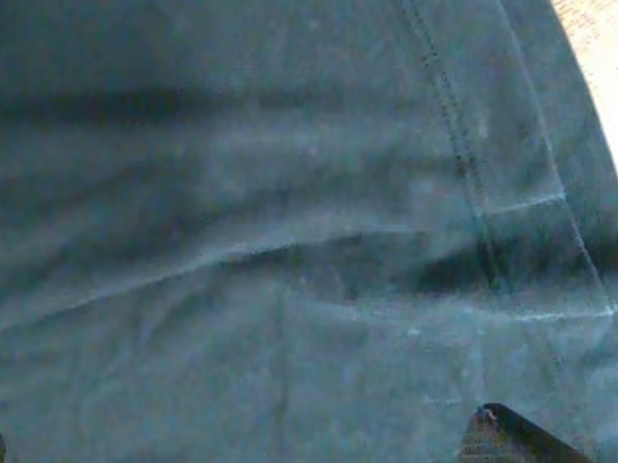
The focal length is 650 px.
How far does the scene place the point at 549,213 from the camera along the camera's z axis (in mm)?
189

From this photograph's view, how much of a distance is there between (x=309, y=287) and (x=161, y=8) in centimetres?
9.6

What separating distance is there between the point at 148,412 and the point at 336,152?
0.376 ft

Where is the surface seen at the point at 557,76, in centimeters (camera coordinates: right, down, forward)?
(6.5, -4.1, 17.8)

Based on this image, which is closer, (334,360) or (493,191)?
(493,191)

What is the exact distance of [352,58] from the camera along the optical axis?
185mm

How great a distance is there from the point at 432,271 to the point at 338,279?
0.091 feet

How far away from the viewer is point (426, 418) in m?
0.21

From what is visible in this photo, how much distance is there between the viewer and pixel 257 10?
18.6cm

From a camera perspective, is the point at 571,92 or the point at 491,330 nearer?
the point at 571,92

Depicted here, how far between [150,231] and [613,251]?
0.14 metres

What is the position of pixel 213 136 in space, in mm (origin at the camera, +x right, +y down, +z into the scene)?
(-30, -30, 197)

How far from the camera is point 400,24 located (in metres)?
0.18

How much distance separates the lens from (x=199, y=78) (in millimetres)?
192

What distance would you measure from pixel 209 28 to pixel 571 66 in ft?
0.33

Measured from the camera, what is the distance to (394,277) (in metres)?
0.20

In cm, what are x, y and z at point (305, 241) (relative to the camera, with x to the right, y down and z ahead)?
(-0.2, 0.3, 20.0)

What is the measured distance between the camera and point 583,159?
183mm

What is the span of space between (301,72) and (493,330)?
9.5 cm

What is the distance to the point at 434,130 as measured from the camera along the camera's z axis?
0.613ft
